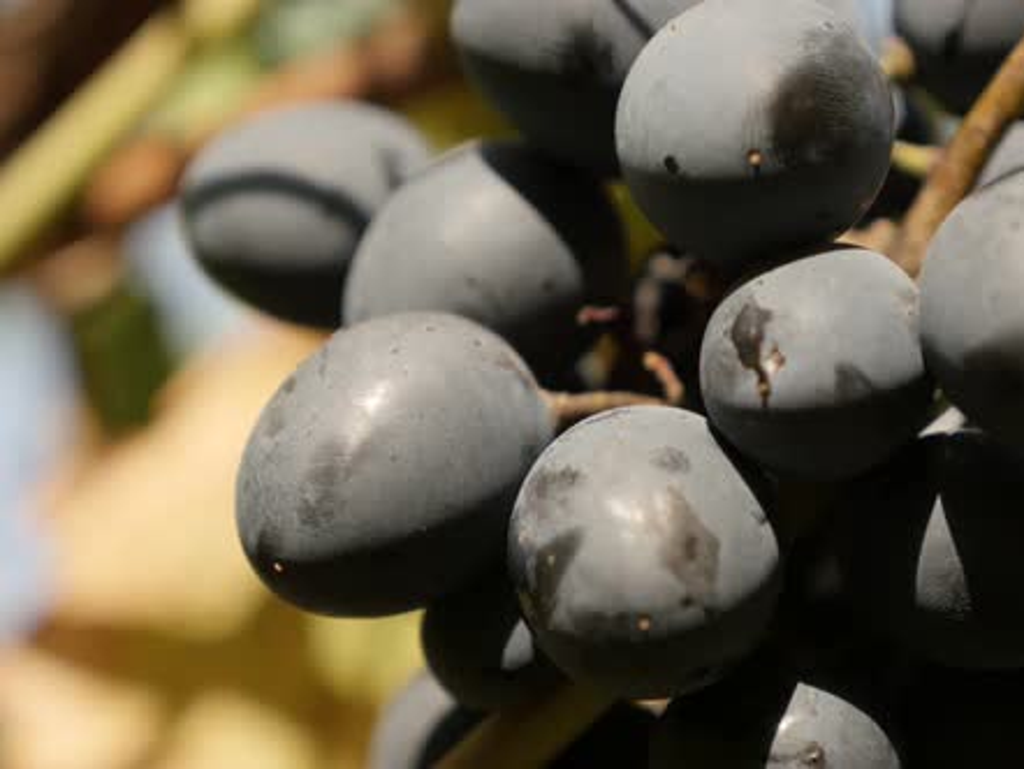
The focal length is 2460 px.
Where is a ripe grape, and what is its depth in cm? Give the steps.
Location: (388, 464)
Edges: (269, 587), (506, 343)
Size in the image = √((506 - 269)² + (587 - 343)²) = 340 px
Actual size ≈ 2.0 cm
Depth = focal length × actual size / size in the image = 2460 × 2.0 / 340 = 14.5 cm
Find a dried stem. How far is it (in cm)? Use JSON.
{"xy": [617, 399], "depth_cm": 15.3}
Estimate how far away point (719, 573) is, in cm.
13.6
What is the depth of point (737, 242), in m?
0.145
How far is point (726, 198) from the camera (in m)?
0.142
